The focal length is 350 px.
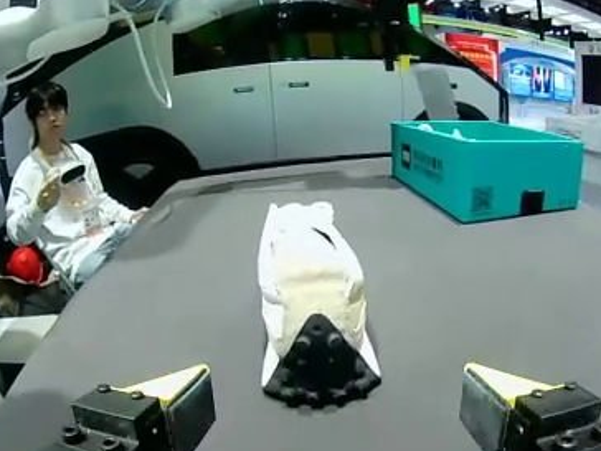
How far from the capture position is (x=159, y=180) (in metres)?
2.566

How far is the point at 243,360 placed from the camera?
0.976 ft

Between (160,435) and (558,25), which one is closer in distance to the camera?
(160,435)

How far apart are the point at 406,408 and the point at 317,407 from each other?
0.220 feet

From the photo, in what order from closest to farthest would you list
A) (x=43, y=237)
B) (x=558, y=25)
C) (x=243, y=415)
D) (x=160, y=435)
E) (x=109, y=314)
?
(x=160, y=435) → (x=243, y=415) → (x=109, y=314) → (x=43, y=237) → (x=558, y=25)

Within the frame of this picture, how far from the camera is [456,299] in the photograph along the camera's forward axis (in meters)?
0.344

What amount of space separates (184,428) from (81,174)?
152.8cm

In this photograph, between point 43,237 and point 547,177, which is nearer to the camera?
point 547,177

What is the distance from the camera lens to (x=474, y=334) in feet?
0.940

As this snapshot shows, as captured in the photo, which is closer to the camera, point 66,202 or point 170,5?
point 170,5

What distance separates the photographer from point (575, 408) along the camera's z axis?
55 mm

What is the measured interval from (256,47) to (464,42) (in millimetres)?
3944

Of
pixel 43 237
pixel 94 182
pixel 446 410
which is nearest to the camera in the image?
pixel 446 410

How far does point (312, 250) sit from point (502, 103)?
338.3 cm

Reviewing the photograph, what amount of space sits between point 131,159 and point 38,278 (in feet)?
4.502

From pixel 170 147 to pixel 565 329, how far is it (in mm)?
2711

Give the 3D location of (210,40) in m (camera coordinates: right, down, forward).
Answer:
(-0.723, -1.429, 2.382)

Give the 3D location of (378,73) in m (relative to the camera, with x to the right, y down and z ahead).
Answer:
(0.597, -1.222, 2.560)

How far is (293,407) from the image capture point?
240 millimetres

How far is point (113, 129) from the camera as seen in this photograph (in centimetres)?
244.0

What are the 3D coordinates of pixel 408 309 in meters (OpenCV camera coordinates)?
(0.111, 0.087, 0.341)

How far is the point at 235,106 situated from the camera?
2.521 metres

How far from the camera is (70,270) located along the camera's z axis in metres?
1.210
